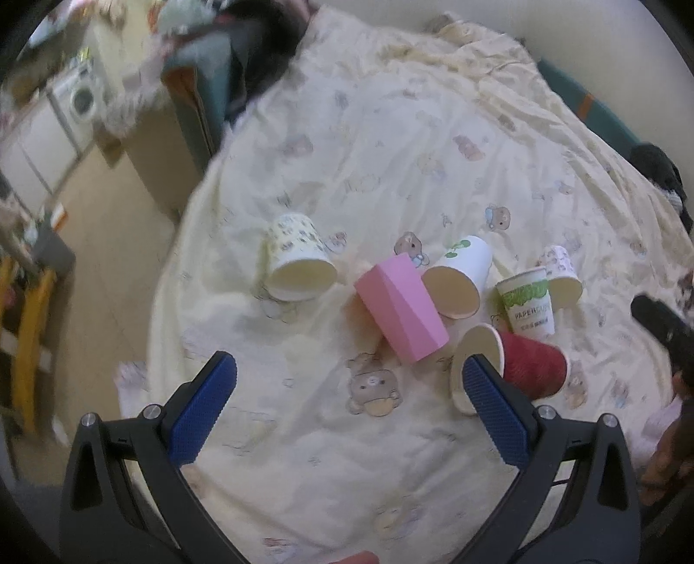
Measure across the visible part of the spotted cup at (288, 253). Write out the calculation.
Physical size ~ 8.9 cm
Endpoints: (274, 221), (309, 298)
Size in pixels = sqrt((309 - 274)**2 + (298 - 221)**2) = 85 px
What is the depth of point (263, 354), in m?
0.249
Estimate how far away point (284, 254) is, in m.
0.236
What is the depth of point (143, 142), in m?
0.512
